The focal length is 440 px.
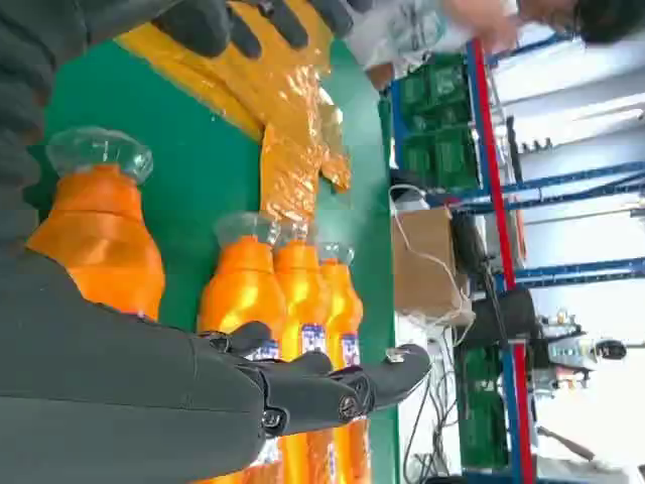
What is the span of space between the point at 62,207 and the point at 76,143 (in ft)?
0.14

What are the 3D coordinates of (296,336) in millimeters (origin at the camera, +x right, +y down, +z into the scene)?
(-26, 95, 441)

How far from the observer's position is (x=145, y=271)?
10.64 inches

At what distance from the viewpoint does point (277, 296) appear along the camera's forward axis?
399 millimetres

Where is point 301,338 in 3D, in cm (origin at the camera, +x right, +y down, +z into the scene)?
(-2.1, 9.8, 44.2)

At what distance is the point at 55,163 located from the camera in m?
0.28

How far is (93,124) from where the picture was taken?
0.32 metres

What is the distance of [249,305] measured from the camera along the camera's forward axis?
1.231 ft

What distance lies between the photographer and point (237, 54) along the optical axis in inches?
19.51

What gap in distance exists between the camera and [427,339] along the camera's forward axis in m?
1.05

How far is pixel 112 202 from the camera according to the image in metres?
0.27

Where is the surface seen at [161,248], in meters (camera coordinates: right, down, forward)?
(-0.132, 0.005, 0.361)

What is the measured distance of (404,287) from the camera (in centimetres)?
88.6
